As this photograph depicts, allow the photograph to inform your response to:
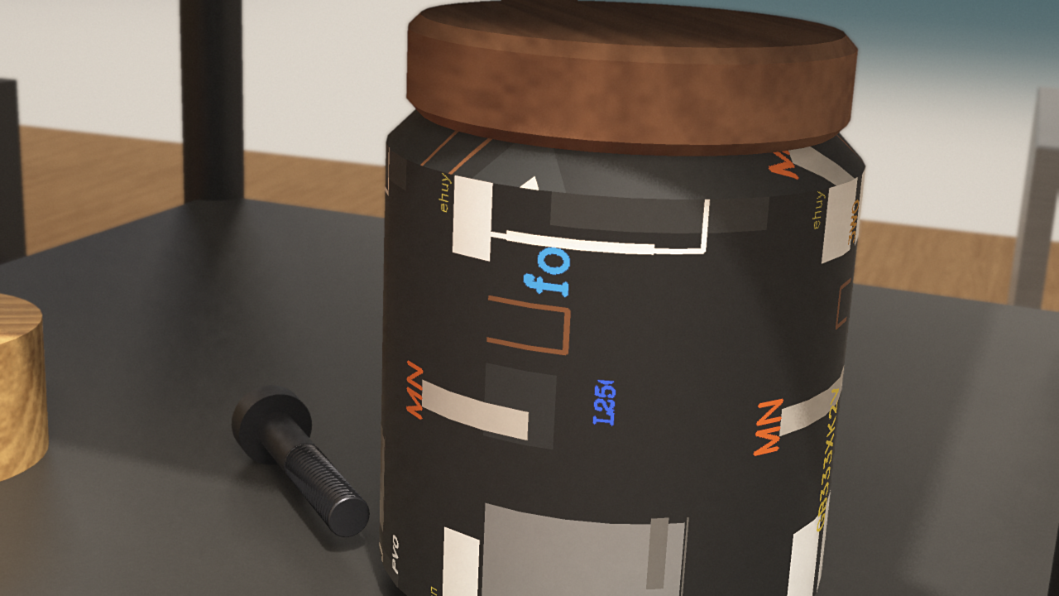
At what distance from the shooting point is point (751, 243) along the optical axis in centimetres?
20.6

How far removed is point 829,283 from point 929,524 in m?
0.087

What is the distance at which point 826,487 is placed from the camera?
0.237 metres

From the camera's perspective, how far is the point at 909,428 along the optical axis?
0.335 meters

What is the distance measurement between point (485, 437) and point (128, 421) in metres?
0.130

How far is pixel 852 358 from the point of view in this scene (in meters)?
0.383

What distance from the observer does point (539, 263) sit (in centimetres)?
20.6

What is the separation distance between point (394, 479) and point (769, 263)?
0.233 ft

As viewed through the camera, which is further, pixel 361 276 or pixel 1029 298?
pixel 1029 298

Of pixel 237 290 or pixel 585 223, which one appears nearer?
pixel 585 223

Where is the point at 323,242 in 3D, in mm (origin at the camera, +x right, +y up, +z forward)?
(-66, 18, 473)

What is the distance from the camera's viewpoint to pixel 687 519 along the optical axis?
0.215m

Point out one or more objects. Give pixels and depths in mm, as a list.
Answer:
- bolt [285,440]: 284 mm

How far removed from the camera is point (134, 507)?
0.911 feet

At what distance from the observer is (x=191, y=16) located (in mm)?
504

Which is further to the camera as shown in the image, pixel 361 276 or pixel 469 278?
pixel 361 276

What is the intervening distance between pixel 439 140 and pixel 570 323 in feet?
0.113

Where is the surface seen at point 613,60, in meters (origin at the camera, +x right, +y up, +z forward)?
(0.011, 0.032, 0.199)
